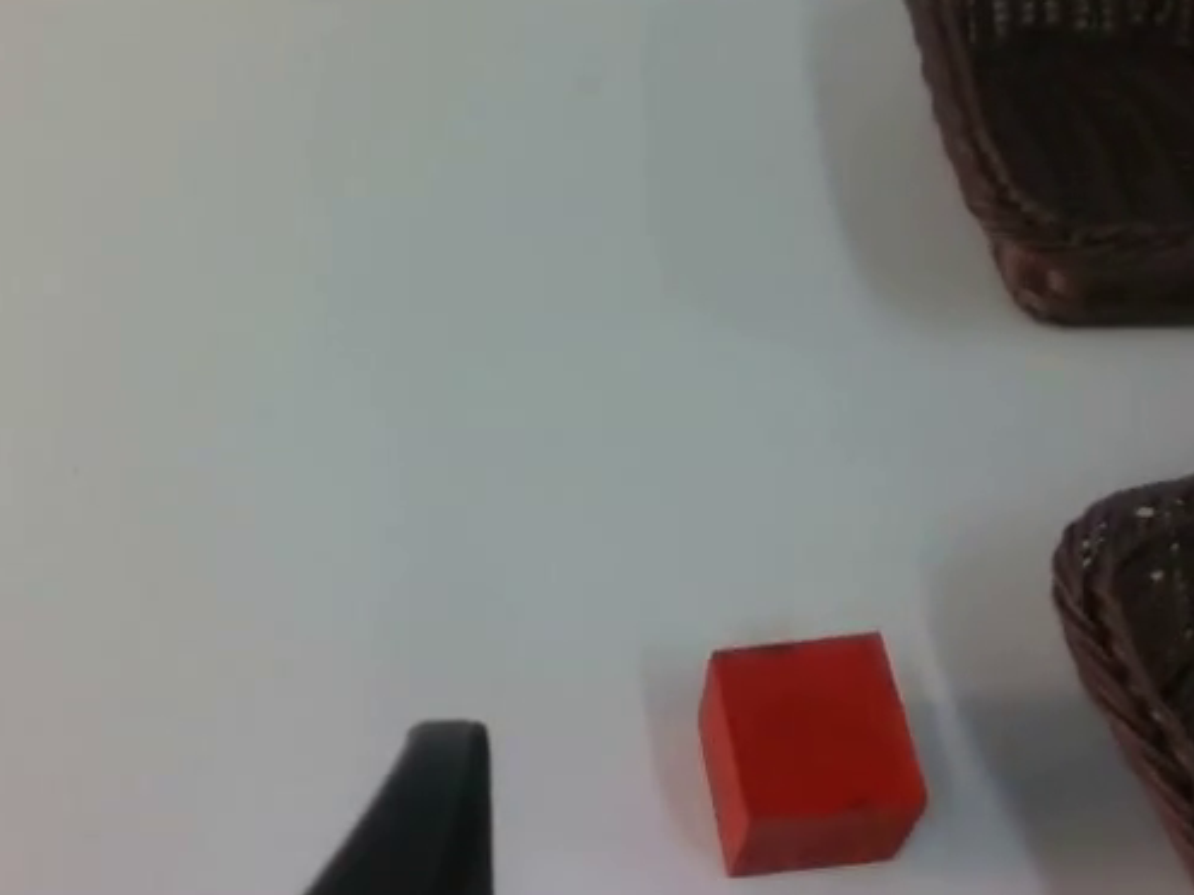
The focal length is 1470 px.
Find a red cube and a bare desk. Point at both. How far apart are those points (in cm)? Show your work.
Red cube: at (807, 751), depth ≈ 39.1 cm
Bare desk: at (285, 342), depth ≈ 53.6 cm
Gap in the image plane ≈ 19.9 cm
Depth gap = 53.6 − 39.1 = 14.5 cm
Total distance = √(gap in the image plane² + depth gap²) = √(19.9² + 14.5²) = 24.6 cm
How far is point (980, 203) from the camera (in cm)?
48.0
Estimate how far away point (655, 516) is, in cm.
49.1
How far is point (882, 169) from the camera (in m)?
0.587
